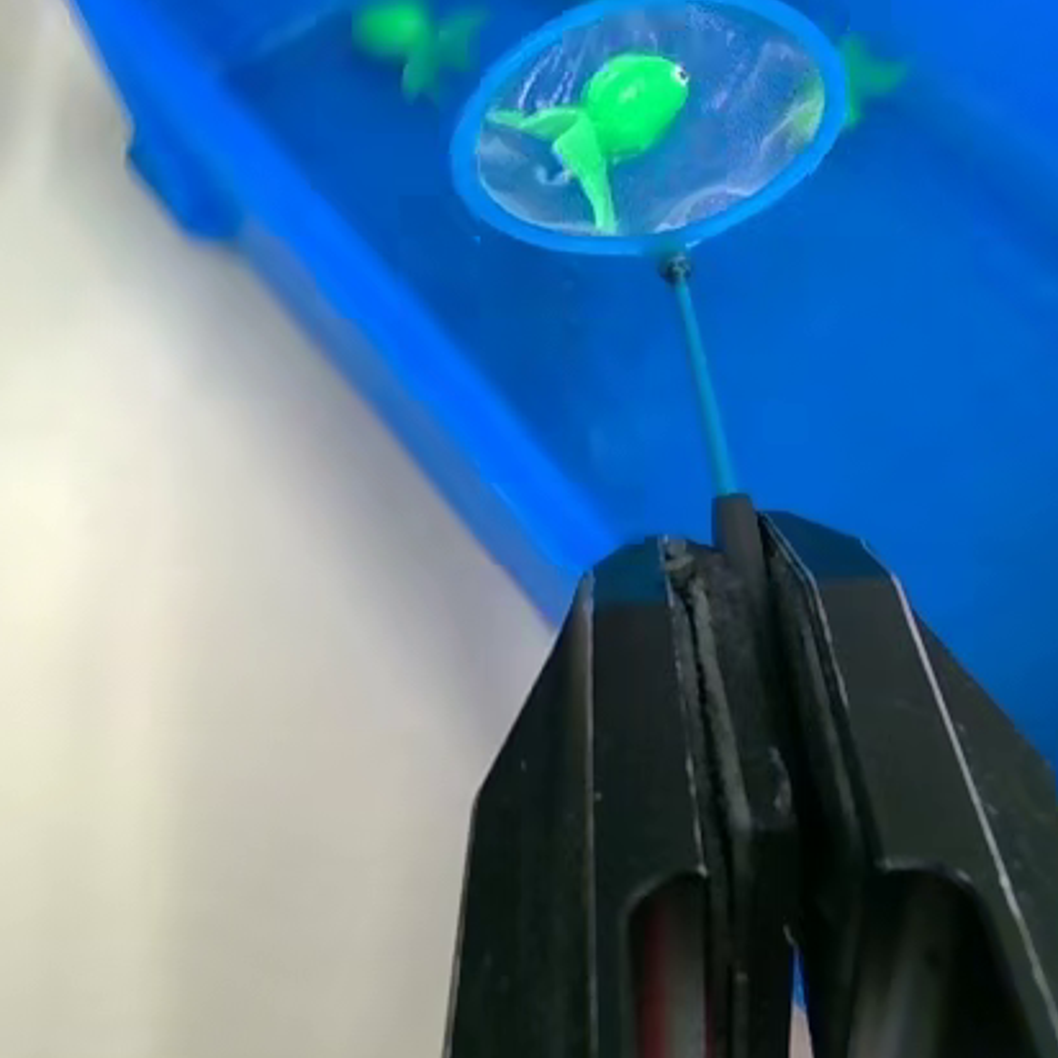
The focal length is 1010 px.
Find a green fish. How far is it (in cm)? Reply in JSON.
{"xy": [604, 109], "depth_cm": 19.8}
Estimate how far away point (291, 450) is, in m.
0.258
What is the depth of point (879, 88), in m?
0.279
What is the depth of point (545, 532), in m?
0.157
